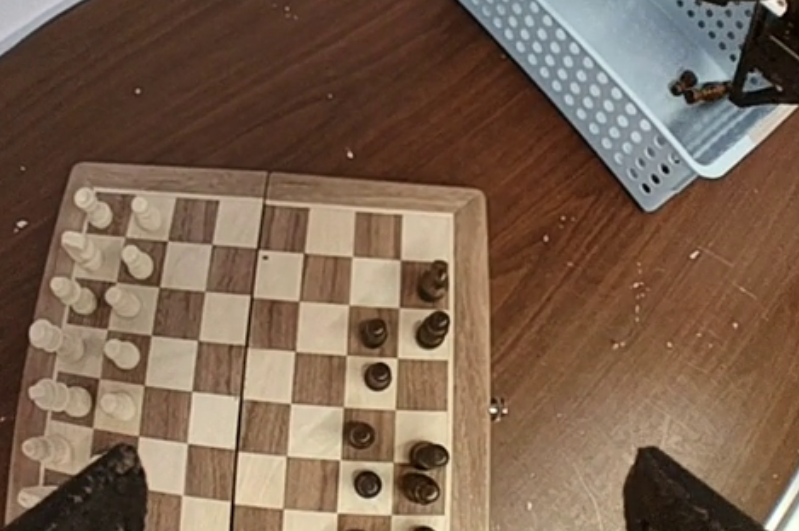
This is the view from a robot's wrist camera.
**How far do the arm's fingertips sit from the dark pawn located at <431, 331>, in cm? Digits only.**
20.9

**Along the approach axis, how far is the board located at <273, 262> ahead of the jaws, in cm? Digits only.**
23.1

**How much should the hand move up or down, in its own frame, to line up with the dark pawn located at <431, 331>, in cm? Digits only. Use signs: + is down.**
10.5

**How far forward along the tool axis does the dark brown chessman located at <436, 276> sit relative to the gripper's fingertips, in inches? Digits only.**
8.1

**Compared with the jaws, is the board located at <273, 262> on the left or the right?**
left

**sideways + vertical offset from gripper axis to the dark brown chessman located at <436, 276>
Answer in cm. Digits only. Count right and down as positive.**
2.7, 8.7

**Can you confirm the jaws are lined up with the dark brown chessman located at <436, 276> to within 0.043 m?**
no

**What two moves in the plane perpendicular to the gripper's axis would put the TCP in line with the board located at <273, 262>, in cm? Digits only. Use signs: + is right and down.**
-7.0, 9.5

